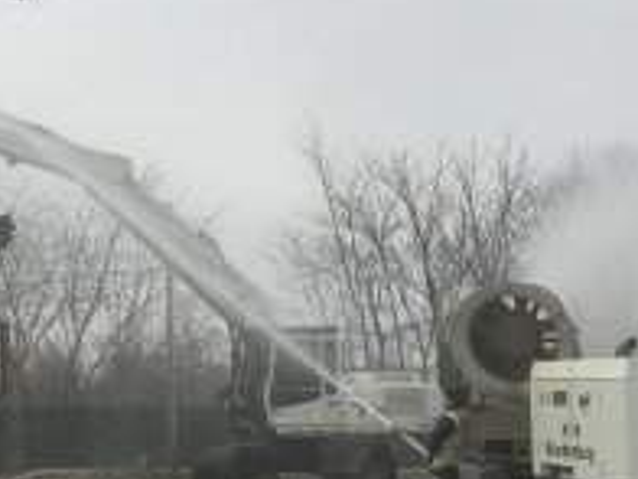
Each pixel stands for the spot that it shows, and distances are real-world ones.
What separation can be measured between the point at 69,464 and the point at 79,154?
62.1ft

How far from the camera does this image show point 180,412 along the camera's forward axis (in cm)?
4758

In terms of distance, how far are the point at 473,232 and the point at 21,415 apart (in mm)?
16245

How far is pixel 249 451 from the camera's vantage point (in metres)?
29.6

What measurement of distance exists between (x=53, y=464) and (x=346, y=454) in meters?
18.5

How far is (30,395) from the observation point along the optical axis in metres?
60.6

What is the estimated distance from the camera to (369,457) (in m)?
30.1

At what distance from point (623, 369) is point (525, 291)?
3.03 meters

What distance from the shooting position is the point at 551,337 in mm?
15719

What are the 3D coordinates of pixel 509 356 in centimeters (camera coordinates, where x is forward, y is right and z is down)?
(1565, 166, 103)

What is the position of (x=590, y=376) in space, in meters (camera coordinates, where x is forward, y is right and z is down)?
(13.39, 2.02, 1.02)

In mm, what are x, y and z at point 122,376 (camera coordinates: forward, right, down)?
(64143, -7373, 5132)

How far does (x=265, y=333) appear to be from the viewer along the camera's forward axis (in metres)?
30.3

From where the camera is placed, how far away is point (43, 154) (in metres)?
29.2

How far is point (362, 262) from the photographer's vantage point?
2259 inches

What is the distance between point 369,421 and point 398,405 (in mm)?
3879

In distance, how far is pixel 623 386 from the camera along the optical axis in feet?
41.8

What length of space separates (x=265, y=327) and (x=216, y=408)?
60.4ft
